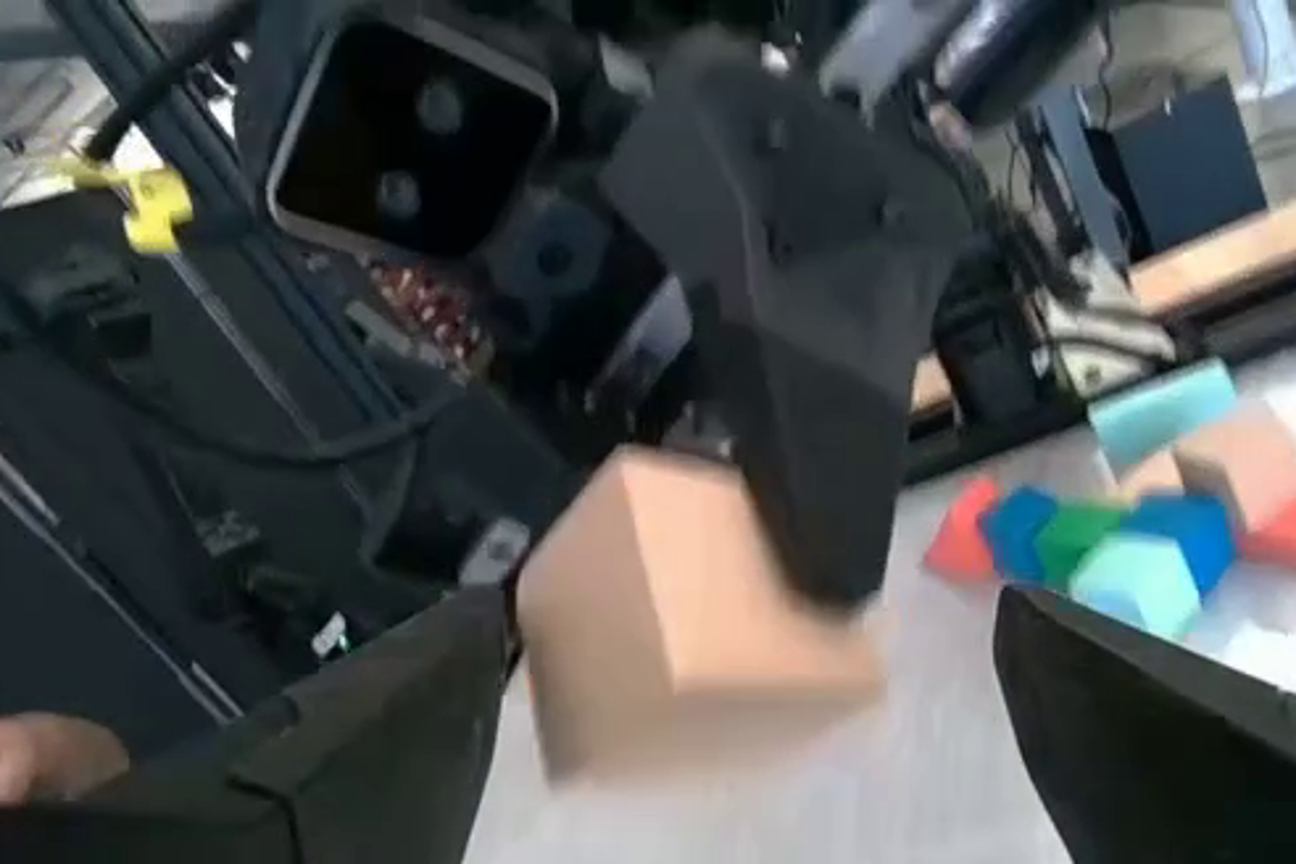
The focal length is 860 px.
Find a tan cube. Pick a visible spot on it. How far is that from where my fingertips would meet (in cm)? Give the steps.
Where the fingertips would meet: at (758, 616), depth ≈ 10.9 cm
Tan cube: at (696, 670), depth ≈ 9.2 cm
Forward = object depth - fingertip depth = 9.2 - 10.9 = -1.7 cm
Right of the fingertips ≈ -0.8 cm
Down from the fingertips ≈ 0.3 cm
Total distance = sqrt(forward^2 + right^2 + down^2) = sqrt((-1.7)^2 + (-0.8)^2 + 0.3^2) = 1.9 cm
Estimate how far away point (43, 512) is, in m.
1.519
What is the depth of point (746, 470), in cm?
11.2
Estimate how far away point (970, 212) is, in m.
0.146
